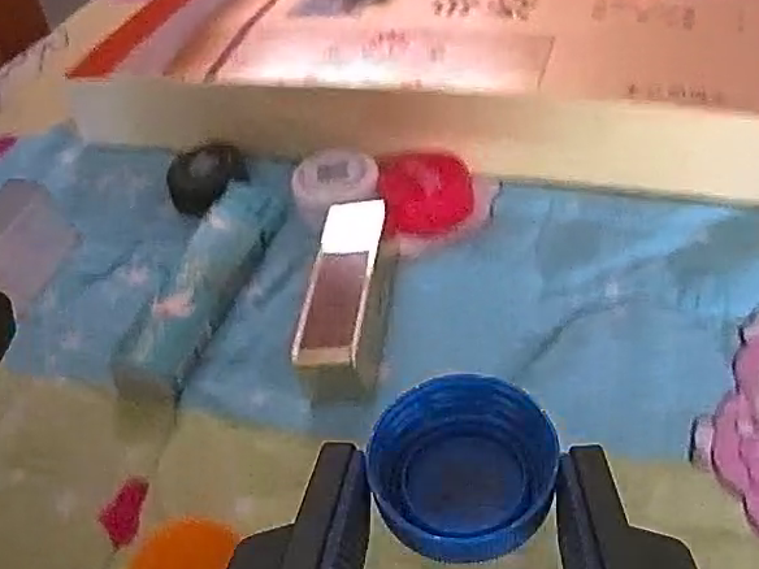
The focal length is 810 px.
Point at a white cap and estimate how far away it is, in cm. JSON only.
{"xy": [335, 179], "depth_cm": 25.8}
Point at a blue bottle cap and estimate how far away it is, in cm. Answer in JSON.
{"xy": [462, 469], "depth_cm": 12.8}
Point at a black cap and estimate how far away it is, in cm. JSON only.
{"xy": [208, 177], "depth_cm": 27.1}
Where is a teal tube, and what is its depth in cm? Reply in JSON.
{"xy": [205, 287], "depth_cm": 23.3}
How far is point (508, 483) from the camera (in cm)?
12.5
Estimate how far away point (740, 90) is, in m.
0.29
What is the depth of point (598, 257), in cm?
23.5
